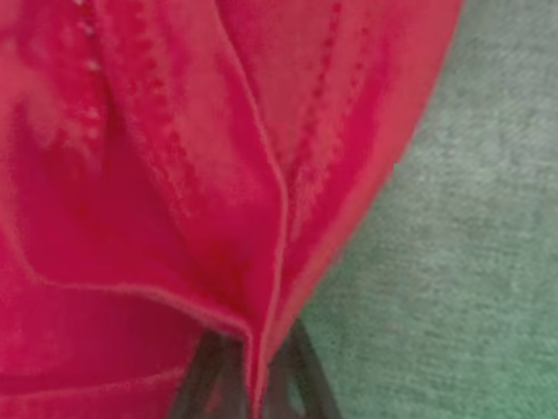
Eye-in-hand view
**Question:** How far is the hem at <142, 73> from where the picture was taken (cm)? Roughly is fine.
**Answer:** About 9 cm

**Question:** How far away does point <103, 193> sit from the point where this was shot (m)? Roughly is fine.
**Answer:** About 0.09 m

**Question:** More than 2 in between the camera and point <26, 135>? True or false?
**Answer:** True

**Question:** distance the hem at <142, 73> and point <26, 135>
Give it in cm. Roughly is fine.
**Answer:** About 2 cm

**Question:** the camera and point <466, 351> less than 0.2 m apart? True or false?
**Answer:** True

